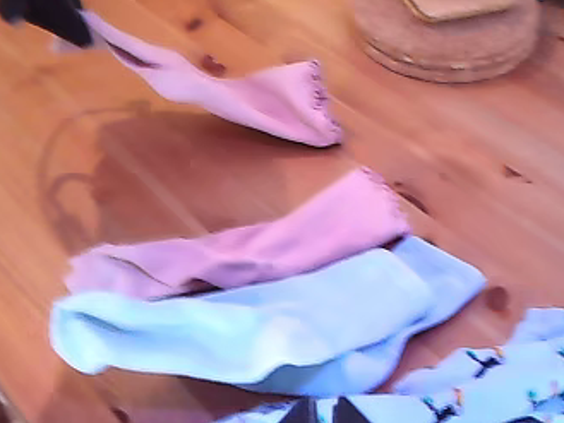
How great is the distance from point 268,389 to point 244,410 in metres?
0.020

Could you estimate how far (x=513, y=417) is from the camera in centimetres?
43.5

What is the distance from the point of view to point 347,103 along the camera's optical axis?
27.36 inches

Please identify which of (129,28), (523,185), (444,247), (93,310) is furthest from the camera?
(129,28)

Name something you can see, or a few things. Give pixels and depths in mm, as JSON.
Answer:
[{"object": "pink sock", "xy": [228, 93], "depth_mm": 640}, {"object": "plain light blue sock", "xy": [264, 333], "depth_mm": 440}]

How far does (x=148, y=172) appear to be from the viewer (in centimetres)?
63.0

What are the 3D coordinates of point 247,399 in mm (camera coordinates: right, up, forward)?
(-21, -118, 478)

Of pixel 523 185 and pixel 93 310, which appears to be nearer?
pixel 93 310

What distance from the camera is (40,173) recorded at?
629 mm

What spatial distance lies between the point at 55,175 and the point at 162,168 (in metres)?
0.083

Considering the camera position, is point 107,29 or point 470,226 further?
point 107,29

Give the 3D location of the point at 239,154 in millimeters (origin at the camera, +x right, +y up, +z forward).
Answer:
(-35, 46, 645)

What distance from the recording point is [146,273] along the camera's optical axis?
52.4 centimetres

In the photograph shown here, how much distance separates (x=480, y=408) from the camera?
0.430 meters

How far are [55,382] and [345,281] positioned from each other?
19.5cm

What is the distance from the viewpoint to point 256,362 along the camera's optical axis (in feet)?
1.414

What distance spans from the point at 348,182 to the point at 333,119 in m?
0.118

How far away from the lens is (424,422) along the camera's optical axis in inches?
16.71
